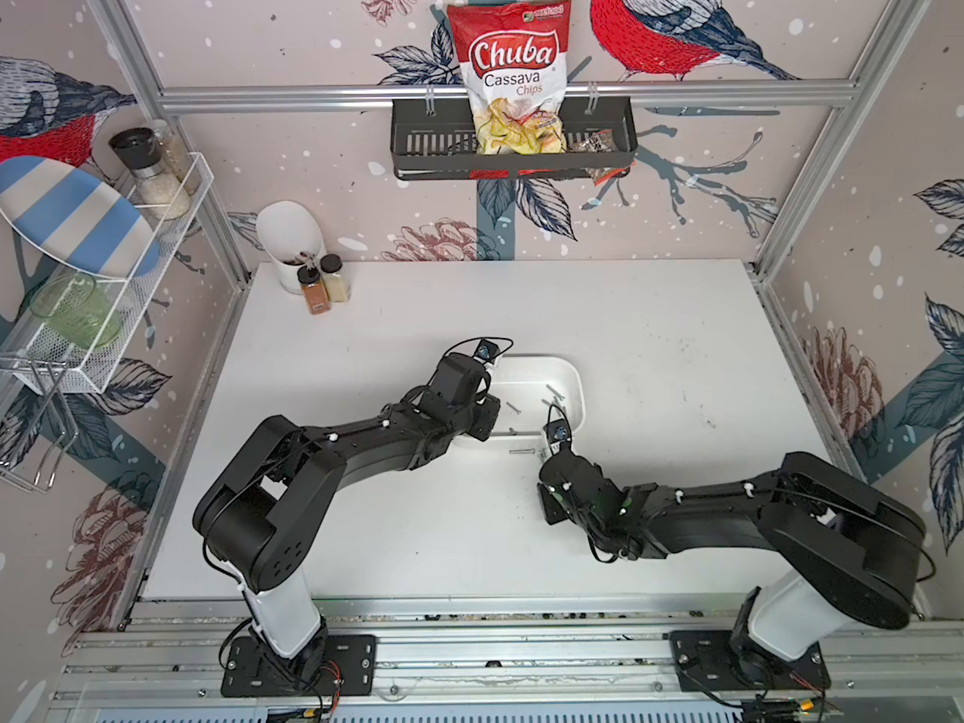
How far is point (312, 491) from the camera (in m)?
0.48
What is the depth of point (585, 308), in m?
1.17
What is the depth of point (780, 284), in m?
1.26
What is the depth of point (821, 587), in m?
0.47
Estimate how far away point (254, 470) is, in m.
0.50
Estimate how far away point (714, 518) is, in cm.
54.7
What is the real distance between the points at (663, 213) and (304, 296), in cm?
78.7
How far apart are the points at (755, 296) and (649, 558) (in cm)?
75.0
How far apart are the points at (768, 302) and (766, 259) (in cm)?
9.7
